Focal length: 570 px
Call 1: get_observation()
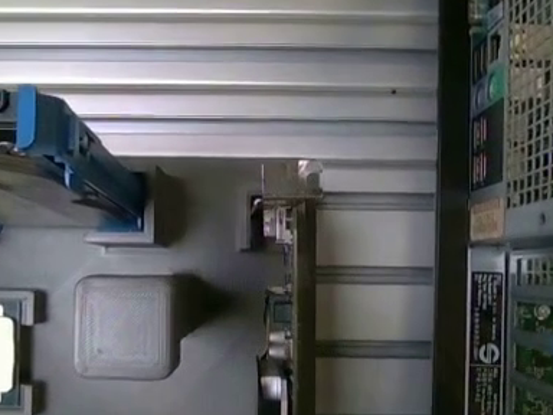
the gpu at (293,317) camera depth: 222 millimetres
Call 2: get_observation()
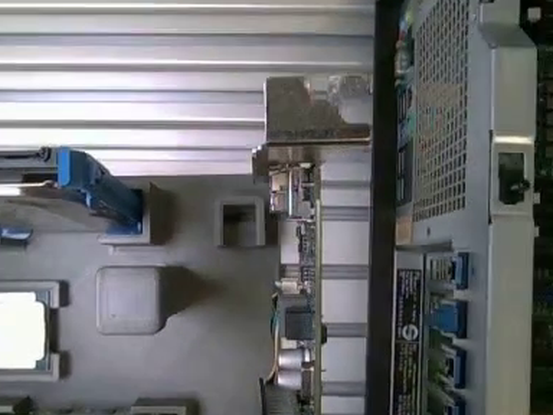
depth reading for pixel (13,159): 230 millimetres
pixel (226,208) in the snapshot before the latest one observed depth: 300 millimetres
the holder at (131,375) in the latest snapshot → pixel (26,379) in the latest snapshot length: 68 millimetres
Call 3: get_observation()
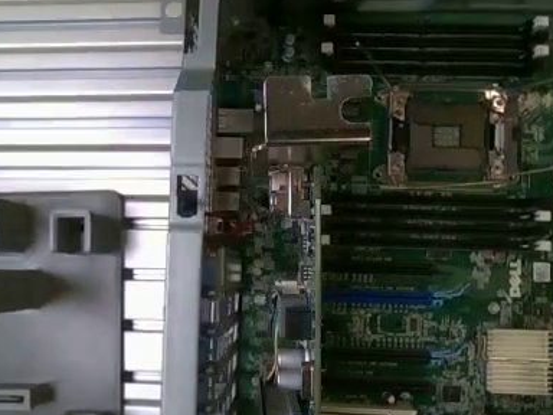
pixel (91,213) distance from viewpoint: 396 millimetres
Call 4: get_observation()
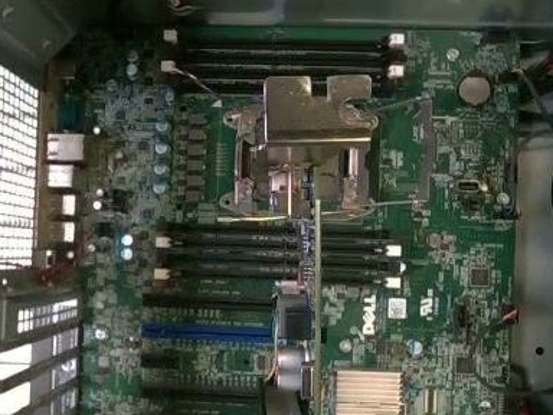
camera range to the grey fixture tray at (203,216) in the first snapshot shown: 299 millimetres
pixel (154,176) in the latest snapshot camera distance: 383 millimetres
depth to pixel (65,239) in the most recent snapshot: 365 millimetres
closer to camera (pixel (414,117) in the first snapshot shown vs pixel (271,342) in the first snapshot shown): pixel (271,342) in the first snapshot shown
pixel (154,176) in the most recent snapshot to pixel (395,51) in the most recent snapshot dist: 176 millimetres
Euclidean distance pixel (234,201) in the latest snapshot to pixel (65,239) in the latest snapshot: 114 millimetres
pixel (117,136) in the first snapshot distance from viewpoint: 308 millimetres
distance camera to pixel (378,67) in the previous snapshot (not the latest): 423 millimetres
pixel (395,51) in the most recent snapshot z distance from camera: 374 millimetres
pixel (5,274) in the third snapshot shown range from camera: 374 millimetres
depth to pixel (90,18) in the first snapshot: 314 millimetres
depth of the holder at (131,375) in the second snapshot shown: 367 millimetres
